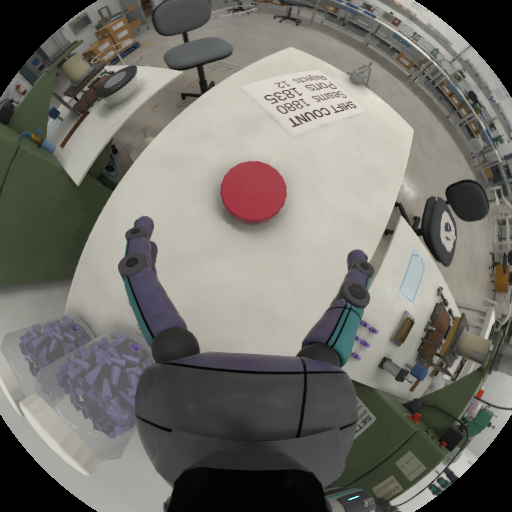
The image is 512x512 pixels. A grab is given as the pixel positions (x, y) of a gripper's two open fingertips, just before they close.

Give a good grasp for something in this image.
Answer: [[218, 189], [288, 201]]

